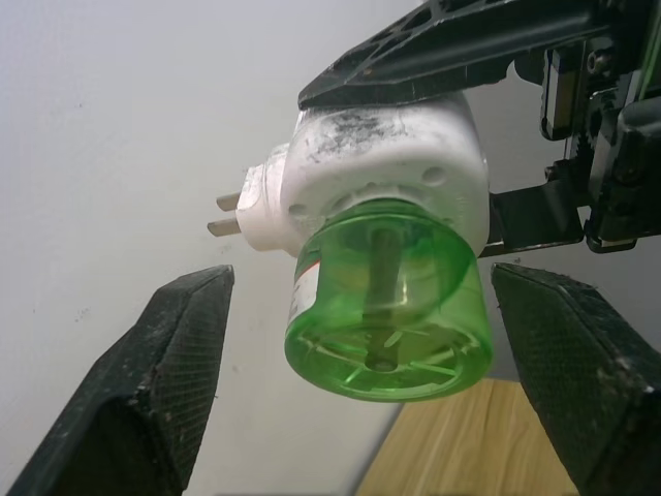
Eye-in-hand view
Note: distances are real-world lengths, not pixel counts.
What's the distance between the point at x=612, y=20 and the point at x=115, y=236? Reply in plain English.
The direct distance between the point at x=612, y=20 and the point at x=115, y=236 works out to 23.0 centimetres.

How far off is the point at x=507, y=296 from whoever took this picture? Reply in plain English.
Seen from the camera, the point at x=507, y=296 lies at a depth of 9.0 centimetres.

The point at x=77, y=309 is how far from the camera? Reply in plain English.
The camera is separated from the point at x=77, y=309 by 20.6 centimetres.

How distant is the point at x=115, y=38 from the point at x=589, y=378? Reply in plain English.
The point at x=589, y=378 and the point at x=115, y=38 are 26.9 centimetres apart.

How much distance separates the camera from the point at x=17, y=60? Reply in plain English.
The point at x=17, y=60 lies at roughly 18.8 centimetres from the camera.

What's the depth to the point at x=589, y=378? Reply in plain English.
The photo places the point at x=589, y=378 at a depth of 6.5 centimetres.

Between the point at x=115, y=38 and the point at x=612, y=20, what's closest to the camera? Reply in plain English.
Depth-wise, of the point at x=115, y=38 and the point at x=612, y=20, the nearer is the point at x=612, y=20.

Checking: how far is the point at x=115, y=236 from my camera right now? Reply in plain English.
Looking through the camera, the point at x=115, y=236 is about 22.4 centimetres away.

